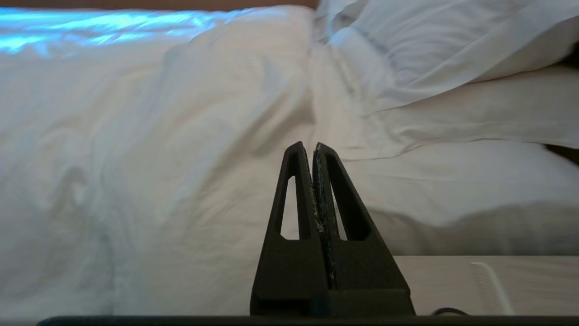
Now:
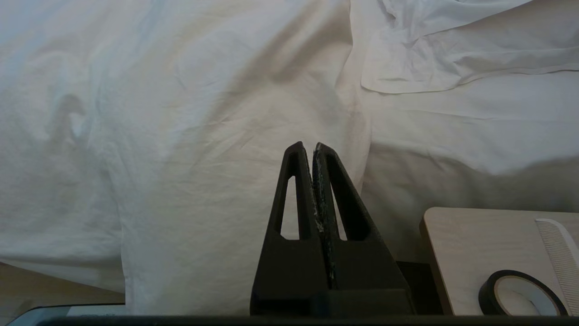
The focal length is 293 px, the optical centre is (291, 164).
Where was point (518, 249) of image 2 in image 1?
[457, 289]
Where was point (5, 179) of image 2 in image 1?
[4, 245]
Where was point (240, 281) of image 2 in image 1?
out of view
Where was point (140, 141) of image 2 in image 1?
[140, 209]
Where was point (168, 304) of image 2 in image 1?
out of view
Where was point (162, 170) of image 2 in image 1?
[159, 234]
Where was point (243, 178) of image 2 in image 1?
[228, 238]
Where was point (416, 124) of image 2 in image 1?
[372, 185]
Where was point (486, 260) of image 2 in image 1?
[432, 300]
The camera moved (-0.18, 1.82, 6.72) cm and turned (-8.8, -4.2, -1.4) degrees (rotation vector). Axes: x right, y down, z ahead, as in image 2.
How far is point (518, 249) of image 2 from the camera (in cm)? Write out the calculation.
In image 1: (457, 289)
Lens distortion: small
With the camera's turn undone = (457, 289) rotated by (8.8, 4.2, 1.4) degrees = (474, 247)
Disparity in x = 474 - 518 = -44 px
Pixels from centre = 474 - 291 = 183 px
Depth = (focal length * move right - pixels from centre * move ahead) / disparity = (293 * (-0.18) - 183 * 6.72) / (-44) = (-52.74 - 1229.76) / (-44) = -1282.5 / (-44) = 29.1 cm
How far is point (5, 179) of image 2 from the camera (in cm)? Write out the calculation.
In image 1: (4, 245)
Lens distortion: small
With the camera's turn undone = (4, 245) rotated by (8.8, 4.2, 1.4) degrees = (49, 189)
Disparity in x = 49 - 5 = 44 px
Pixels from centre = 49 - 291 = -242 px
Depth = (focal length * move right - pixels from centre * move ahead) / disparity = (293 * (-0.18) - (-242) * 6.72) / 44 = (-52.74 - (-1626.24)) / 44 = 1573.5 / 44 = 35.8 cm
